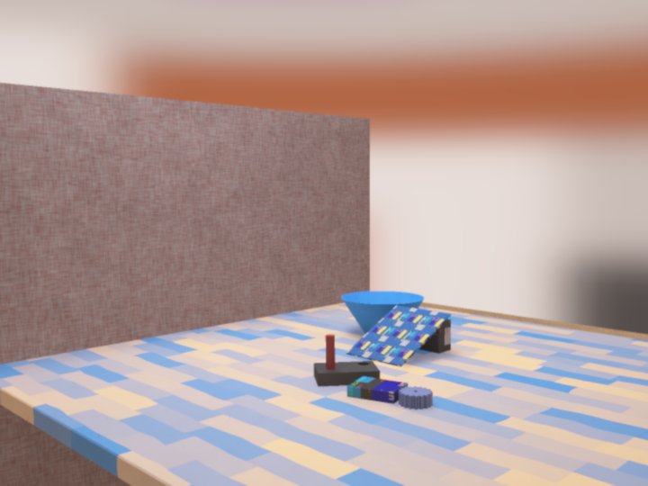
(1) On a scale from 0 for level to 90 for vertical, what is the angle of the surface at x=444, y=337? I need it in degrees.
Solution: 90
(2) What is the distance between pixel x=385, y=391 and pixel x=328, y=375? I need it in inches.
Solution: 4.8
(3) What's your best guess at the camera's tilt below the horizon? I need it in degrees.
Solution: 5
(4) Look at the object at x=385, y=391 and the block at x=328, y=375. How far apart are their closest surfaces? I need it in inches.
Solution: 0.5
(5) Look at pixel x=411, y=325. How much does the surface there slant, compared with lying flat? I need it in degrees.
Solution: 26
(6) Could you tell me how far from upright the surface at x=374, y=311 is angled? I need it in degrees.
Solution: 32
